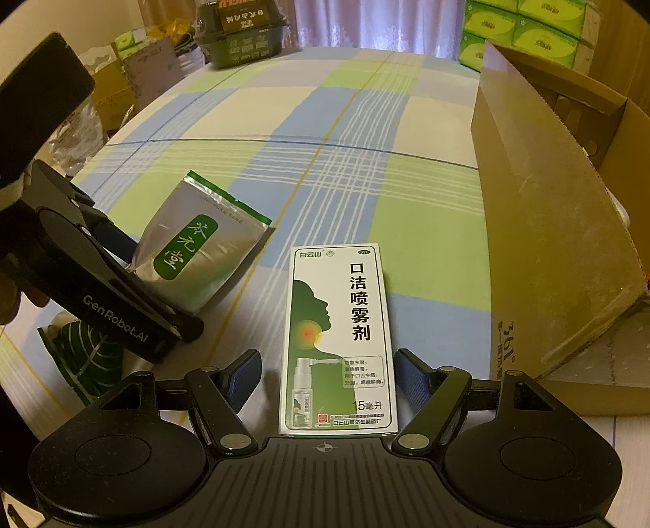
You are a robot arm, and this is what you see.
The open cardboard box at (548,227) — depth? No need to be exact. -> As far as I can tell, the open cardboard box at (548,227) is 111 millimetres from the camera.
Estimate the camera's range to the green leaf-patterned packet at (89,361). No need to be exact. -> As far as I can tell, the green leaf-patterned packet at (89,361) is 152 millimetres from the camera.
Distance from camera: which is greater, the spot at pixel (345,33) or the dark printed tub at (240,36)? -> Depth comparison of the spot at pixel (345,33) and the dark printed tub at (240,36): the farther is the spot at pixel (345,33).
Find which of the spot at pixel (209,509) and the spot at pixel (152,332) lies farther from the camera. -> Checking the spot at pixel (209,509) against the spot at pixel (152,332), the farther from the camera turns out to be the spot at pixel (152,332).
I'd like the distance from the camera to the spot at pixel (373,218). No need to be exact. -> Measured from the camera, the spot at pixel (373,218) is 242 millimetres away.
